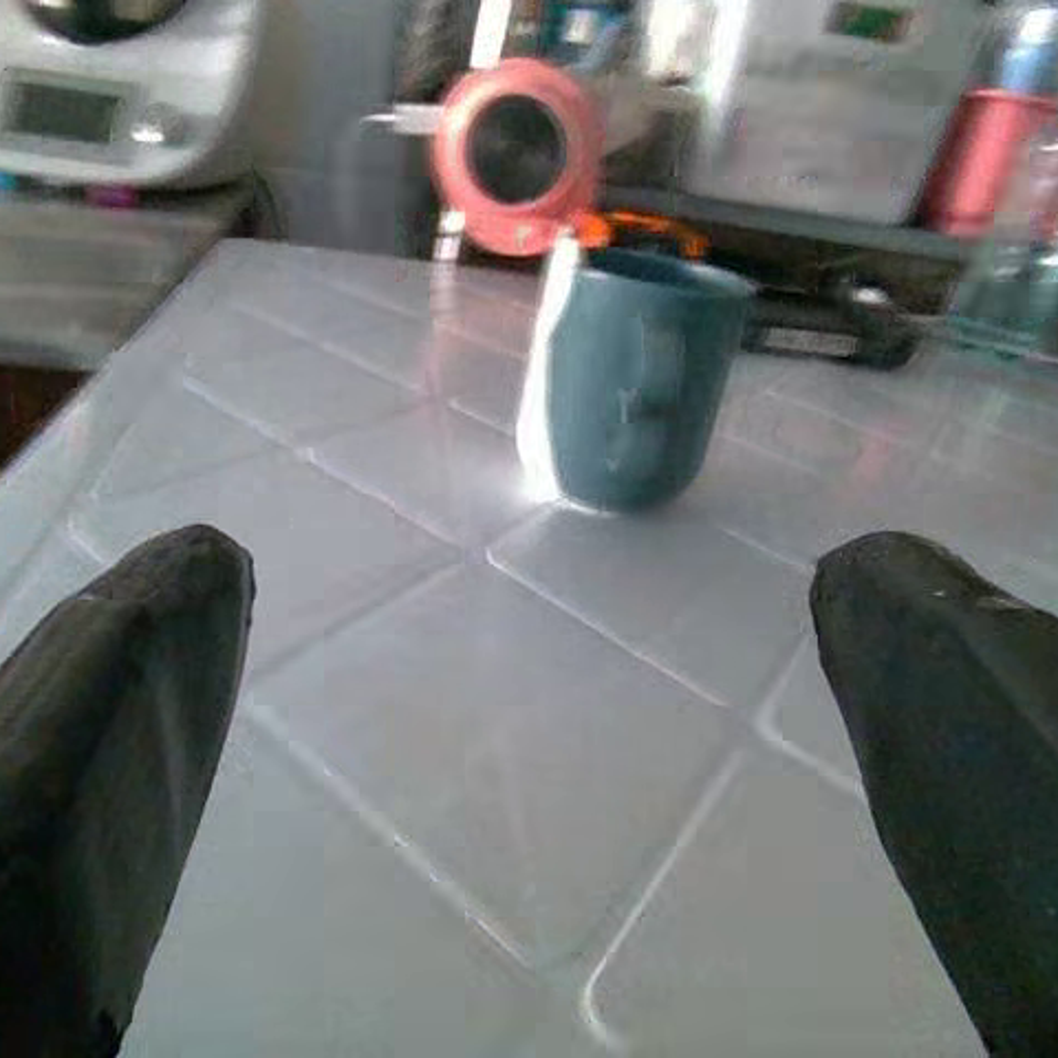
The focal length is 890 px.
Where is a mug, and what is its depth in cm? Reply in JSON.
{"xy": [638, 331], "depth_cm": 29.7}
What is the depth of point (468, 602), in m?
0.275
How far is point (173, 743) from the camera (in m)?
0.078
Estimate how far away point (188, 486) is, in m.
0.319
